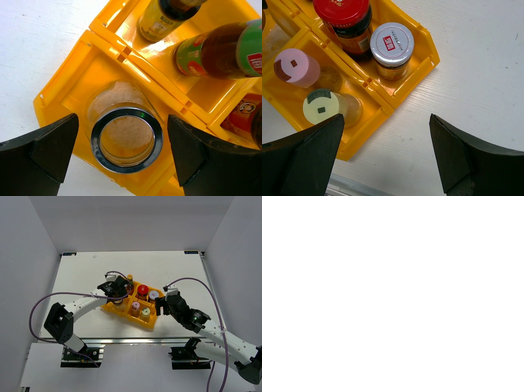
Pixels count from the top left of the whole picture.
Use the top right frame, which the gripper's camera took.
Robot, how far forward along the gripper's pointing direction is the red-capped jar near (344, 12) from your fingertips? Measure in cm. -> approximately 11.2 cm
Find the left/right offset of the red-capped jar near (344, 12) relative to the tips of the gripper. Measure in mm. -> left 51 mm
